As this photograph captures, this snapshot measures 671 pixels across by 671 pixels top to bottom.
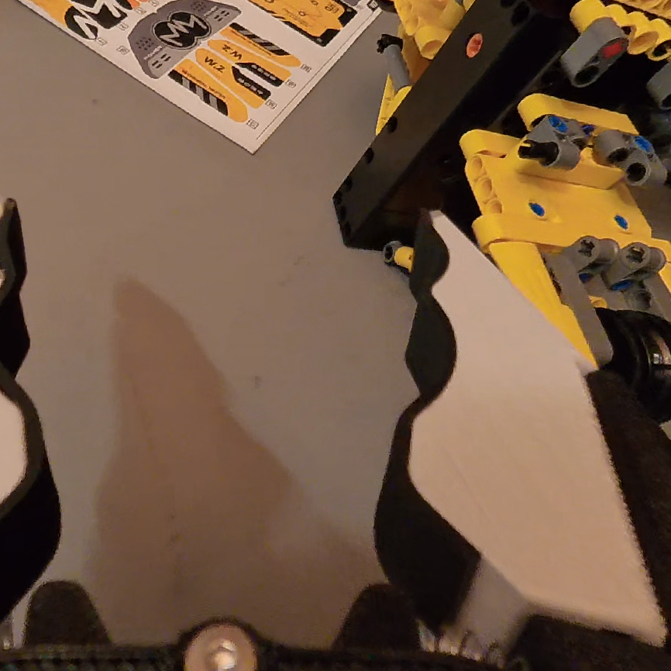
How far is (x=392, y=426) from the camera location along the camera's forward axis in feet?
0.70

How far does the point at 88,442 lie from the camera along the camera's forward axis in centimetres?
16.6

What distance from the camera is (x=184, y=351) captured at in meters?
0.19

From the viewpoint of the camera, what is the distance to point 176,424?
180mm

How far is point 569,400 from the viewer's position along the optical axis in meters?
0.09

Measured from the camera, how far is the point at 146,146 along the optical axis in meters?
0.23
